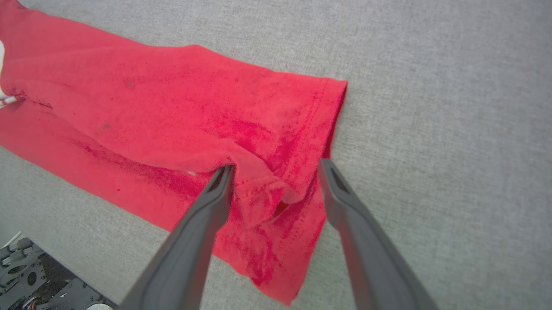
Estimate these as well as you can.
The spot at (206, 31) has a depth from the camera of 7.4 in.
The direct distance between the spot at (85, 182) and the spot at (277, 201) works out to 6.4 in.
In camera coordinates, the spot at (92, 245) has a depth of 6.6 in.
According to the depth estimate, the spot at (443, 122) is 5.4 in from the camera.
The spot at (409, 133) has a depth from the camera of 5.4 in.
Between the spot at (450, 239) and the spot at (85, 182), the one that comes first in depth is the spot at (450, 239).
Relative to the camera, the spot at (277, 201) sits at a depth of 4.9 in.
